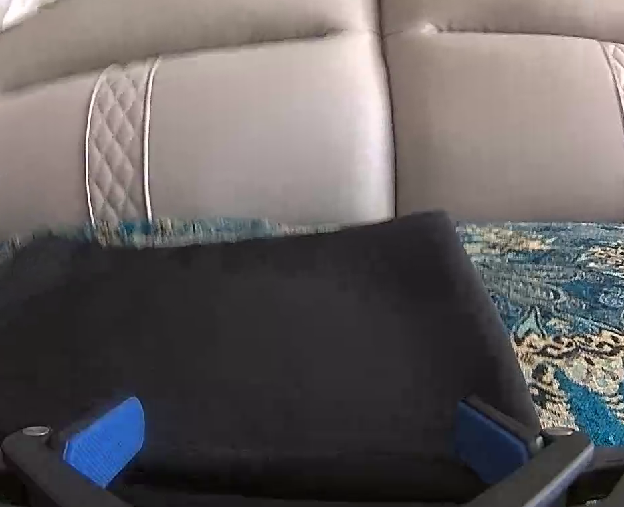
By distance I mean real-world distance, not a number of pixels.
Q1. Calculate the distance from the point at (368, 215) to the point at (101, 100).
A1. About 37.2 cm

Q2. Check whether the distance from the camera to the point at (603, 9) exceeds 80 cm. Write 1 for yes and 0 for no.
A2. 0

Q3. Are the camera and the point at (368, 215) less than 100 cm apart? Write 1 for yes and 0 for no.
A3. 1

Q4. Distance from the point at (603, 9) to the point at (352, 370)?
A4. About 65.7 cm

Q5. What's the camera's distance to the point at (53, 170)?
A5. About 59.2 cm

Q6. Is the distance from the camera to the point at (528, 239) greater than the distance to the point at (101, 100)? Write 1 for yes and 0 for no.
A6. 0

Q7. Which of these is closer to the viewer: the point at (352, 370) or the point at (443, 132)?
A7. The point at (352, 370)

